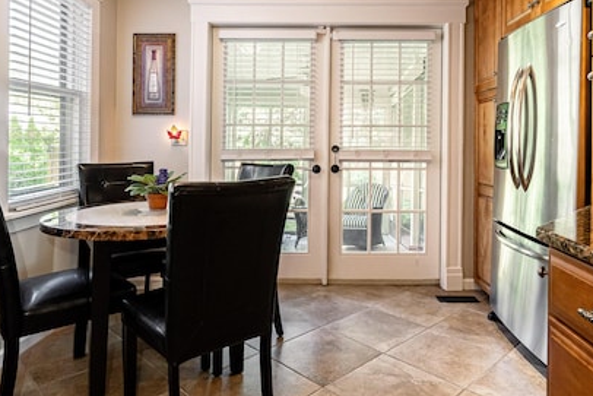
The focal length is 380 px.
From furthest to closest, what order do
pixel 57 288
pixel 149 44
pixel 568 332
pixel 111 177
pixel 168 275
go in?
pixel 149 44 → pixel 111 177 → pixel 57 288 → pixel 168 275 → pixel 568 332

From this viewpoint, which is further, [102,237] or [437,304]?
[437,304]

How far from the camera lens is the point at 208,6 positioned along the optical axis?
2.94 m

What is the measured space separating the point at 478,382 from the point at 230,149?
231 cm

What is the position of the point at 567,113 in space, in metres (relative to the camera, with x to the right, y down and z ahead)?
(1.30, -0.41, 1.69)

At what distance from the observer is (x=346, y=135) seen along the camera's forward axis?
3.09m

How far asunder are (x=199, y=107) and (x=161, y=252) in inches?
46.8

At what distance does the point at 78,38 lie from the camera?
269 cm

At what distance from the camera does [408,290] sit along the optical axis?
306cm

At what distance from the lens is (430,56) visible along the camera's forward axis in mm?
2950

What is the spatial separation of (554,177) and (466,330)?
110cm

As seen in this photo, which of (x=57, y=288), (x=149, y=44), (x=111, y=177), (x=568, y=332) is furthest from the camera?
(x=149, y=44)

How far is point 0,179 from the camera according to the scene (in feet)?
6.97

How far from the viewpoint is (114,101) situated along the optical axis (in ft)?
10.3

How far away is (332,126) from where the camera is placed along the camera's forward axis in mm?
3086

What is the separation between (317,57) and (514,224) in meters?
1.90

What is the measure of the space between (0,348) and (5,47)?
1.54m

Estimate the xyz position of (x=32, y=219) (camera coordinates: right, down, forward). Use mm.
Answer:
(-1503, 107, 2398)

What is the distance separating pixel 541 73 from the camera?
1.83 meters

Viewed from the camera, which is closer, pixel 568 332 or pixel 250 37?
pixel 568 332

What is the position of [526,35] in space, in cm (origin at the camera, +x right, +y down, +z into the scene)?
(127, -89, 193)

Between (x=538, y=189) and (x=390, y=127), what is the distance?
4.42 ft

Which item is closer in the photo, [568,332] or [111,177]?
[568,332]
